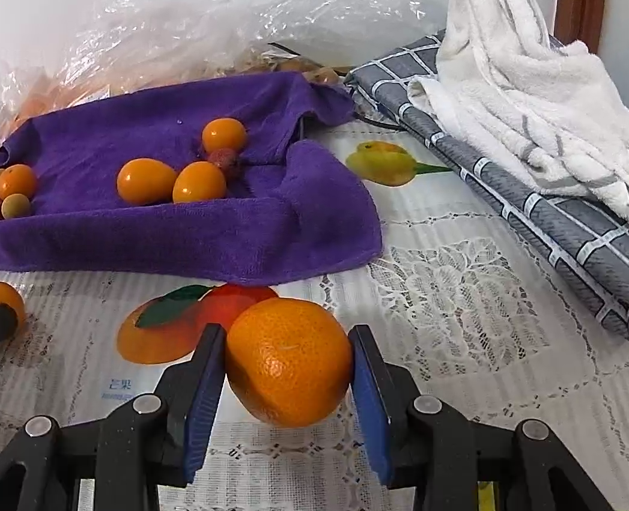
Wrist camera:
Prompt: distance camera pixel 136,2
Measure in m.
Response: 0.318 m

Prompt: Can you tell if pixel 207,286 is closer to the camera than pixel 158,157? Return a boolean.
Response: true

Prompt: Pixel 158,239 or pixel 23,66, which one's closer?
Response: pixel 158,239

